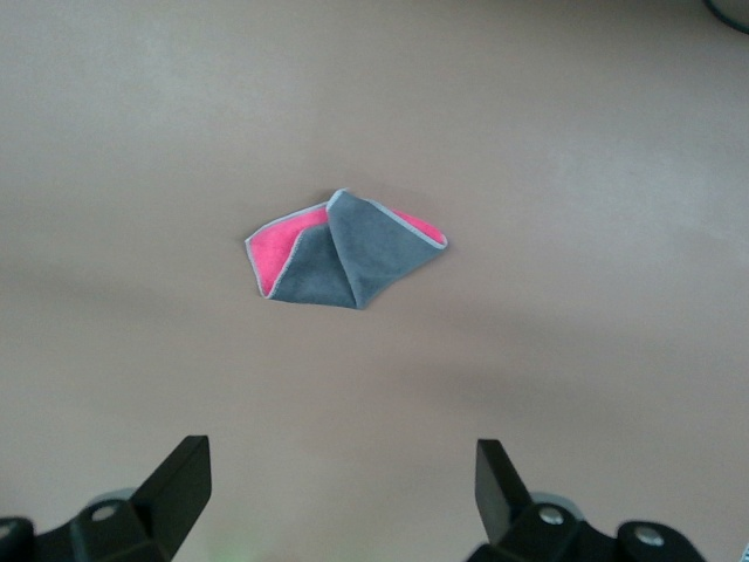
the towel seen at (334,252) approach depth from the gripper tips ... 39.4 centimetres
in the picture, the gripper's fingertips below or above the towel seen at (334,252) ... Below
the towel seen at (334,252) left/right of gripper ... Left
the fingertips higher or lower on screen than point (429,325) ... Lower
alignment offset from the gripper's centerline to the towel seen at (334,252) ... Left: 3.8 centimetres; up: 5.1 centimetres
